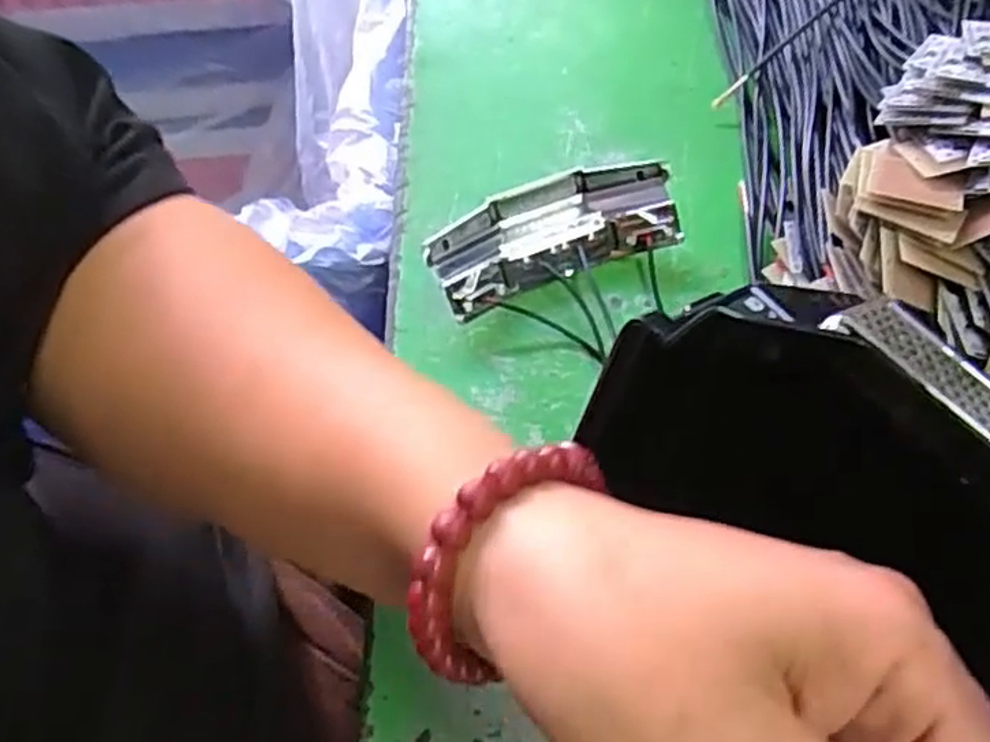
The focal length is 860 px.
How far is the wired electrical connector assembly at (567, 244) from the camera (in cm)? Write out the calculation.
Endpoints: (425, 264), (669, 174)
Real size ≈ 10.2 cm
Apparent size = sqrt((669 - 425)^2 + (264 - 174)^2) = 260 px
Distance from the camera = focal length * real size / apparent size = 860 * 10.2 / 260 = 33.7 cm
